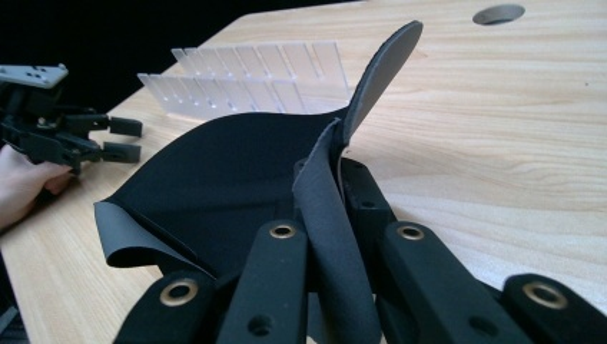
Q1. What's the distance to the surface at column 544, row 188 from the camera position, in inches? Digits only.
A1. 7.5

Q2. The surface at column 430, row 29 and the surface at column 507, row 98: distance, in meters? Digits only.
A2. 0.170

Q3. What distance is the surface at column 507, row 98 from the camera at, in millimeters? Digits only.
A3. 251

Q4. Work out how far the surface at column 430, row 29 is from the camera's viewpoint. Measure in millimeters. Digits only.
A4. 377

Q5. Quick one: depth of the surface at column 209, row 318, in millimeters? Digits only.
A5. 57

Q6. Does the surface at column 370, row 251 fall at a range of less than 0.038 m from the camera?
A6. no

